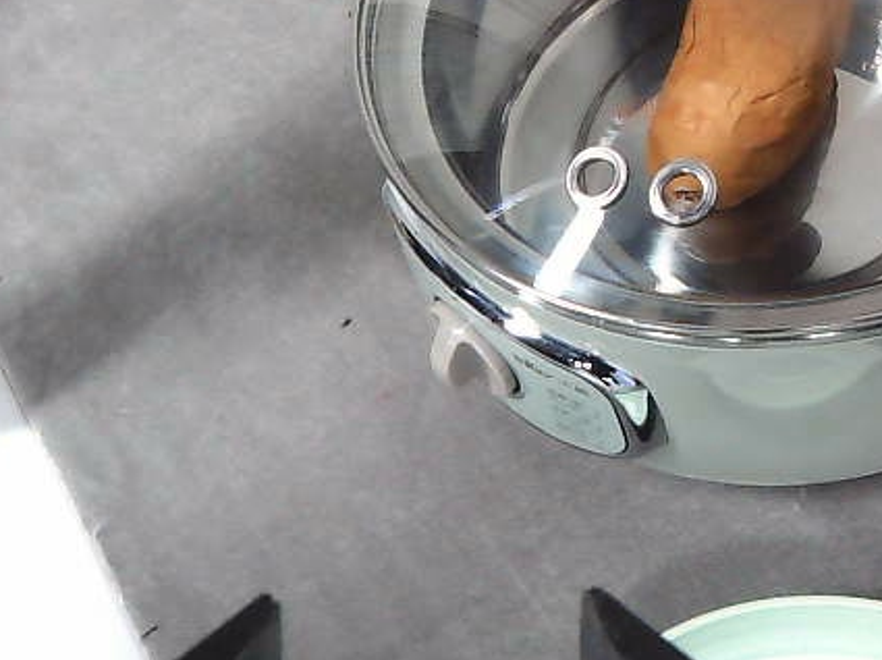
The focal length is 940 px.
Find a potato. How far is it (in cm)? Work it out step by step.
Location: (743, 102)
Opposite edges: (679, 47), (830, 99)
Span in pixels = √((830 - 679)² + (99 - 47)²) = 160 px
True span ≈ 5.1 cm
Depth = focal length × true span / span in pixels = 940 × 5.1 / 160 = 30.0 cm
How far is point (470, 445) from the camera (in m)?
0.385
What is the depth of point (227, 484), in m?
0.412
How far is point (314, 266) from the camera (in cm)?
44.0
